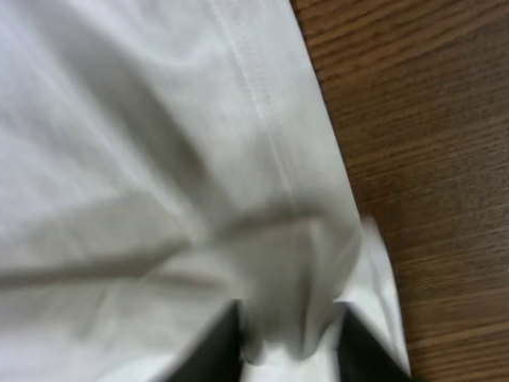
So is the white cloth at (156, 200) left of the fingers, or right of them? Left.
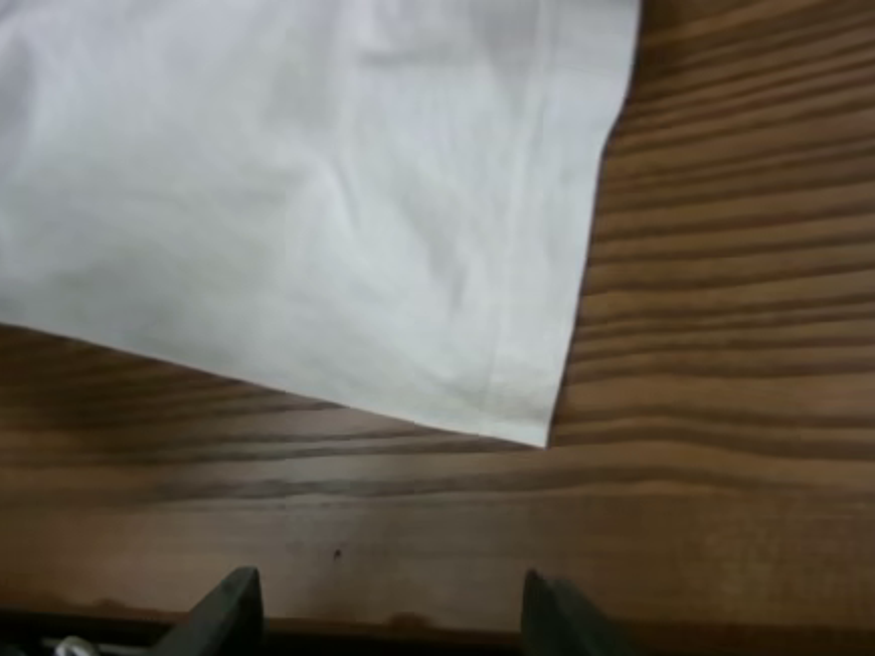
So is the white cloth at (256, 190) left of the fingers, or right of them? Left.
